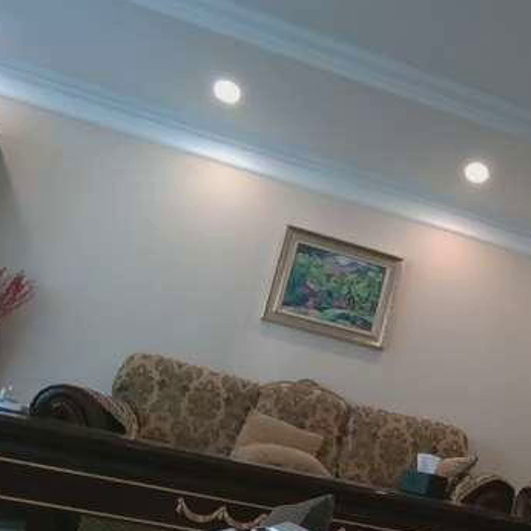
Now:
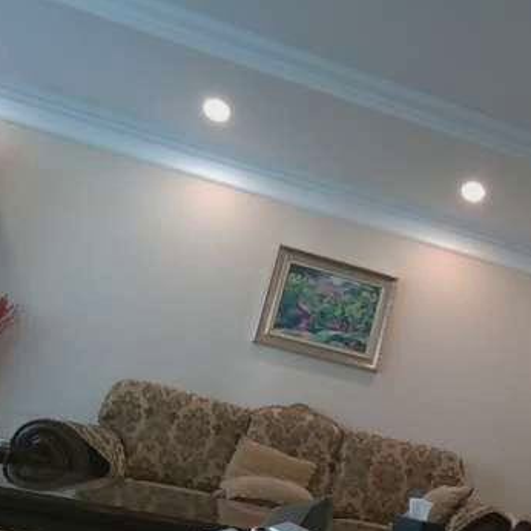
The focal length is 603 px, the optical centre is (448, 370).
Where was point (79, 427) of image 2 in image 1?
[96, 393]
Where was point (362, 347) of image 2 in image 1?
[368, 325]
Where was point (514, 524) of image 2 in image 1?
[518, 490]
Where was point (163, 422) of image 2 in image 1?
[175, 394]
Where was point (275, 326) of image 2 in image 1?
[283, 304]
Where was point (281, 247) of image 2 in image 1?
[289, 227]
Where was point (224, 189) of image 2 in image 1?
[232, 170]
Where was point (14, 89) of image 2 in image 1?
[28, 71]
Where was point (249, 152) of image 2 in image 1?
[257, 134]
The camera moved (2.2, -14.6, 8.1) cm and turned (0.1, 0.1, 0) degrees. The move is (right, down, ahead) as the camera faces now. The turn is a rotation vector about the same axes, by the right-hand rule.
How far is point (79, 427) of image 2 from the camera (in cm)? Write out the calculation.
Match in image 1: (96, 393)
Lens distortion: small
Corrected for the turn = (96, 393) rotated by (-0.1, -0.1, 0) degrees = (95, 394)
Shift in y = 394 − 427 = -33 px
Pixels from centre = 394 − 370 = 24 px
Depth = (focal length × move down − pixels from centre × move ahead) ÷ shift = (603 × (-14.6) − 24 × 8.1) ÷ (-33) = (-8803.8 − 194.4) ÷ (-33) = -8998.2 ÷ (-33) = 272.7 cm
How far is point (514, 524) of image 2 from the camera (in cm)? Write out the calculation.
Match in image 1: (518, 490)
Lens distortion: small
Corrected for the turn = (518, 490) rotated by (-0.1, -0.1, 0) degrees = (517, 491)
Shift in y = 491 − 524 = -33 px
Pixels from centre = 491 − 370 = 121 px
Depth = (focal length × move down − pixels from centre × move ahead) ÷ shift = (603 × (-14.6) − 121 × 8.1) ÷ (-33) = (-8803.8 − 980.1) ÷ (-33) = -9783.9 ÷ (-33) = 296.5 cm
